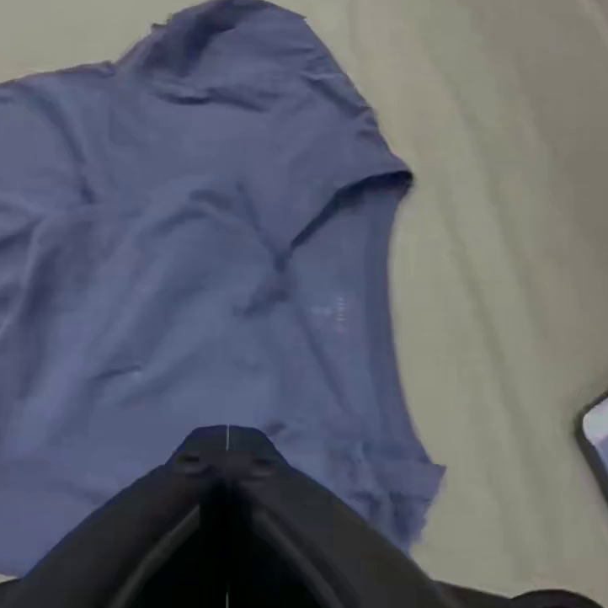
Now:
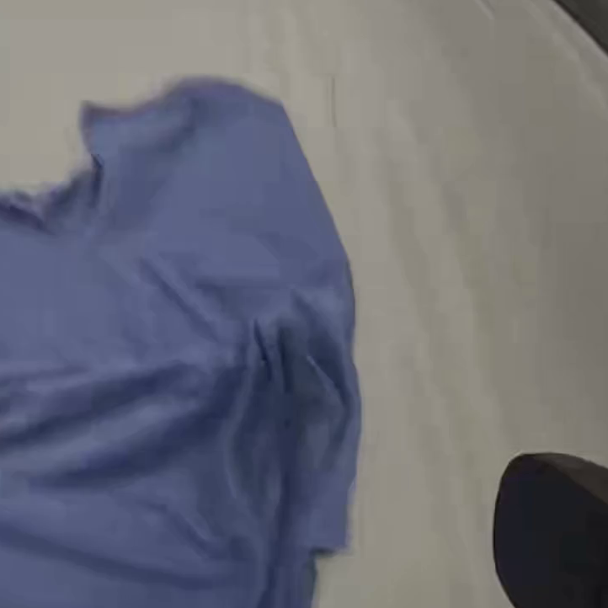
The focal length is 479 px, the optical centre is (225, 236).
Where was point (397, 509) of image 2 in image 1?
[446, 333]
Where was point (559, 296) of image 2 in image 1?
[569, 167]
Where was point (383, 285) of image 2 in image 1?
[416, 162]
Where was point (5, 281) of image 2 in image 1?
[94, 190]
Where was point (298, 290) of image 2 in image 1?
[346, 170]
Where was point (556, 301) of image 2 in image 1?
[566, 171]
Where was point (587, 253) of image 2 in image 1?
[592, 135]
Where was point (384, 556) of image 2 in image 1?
[440, 372]
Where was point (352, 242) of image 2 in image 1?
[387, 133]
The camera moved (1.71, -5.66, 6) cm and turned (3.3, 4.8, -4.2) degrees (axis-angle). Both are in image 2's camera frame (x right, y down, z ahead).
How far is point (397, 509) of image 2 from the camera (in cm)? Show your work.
Same point in image 1: (446, 333)
Lens distortion: too large to triangulate
Estimated depth ≈ 20.7 cm
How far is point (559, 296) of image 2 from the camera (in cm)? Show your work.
Same point in image 1: (569, 167)
Lens distortion: too large to triangulate
Estimated depth ≈ 27.0 cm
